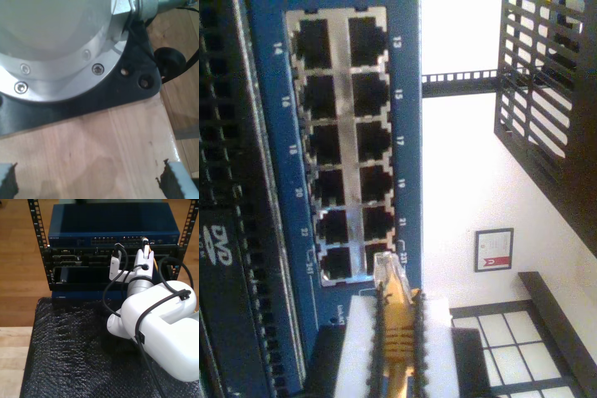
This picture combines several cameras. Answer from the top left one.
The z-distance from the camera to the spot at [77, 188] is 177 mm.
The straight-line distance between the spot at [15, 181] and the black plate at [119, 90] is 95 mm.
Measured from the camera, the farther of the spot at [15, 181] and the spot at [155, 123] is the spot at [155, 123].
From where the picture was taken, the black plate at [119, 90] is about 186 mm away.
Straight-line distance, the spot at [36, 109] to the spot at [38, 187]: 55 mm.
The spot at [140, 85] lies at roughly 189 mm from the camera.
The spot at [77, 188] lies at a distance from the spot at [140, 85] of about 86 mm.
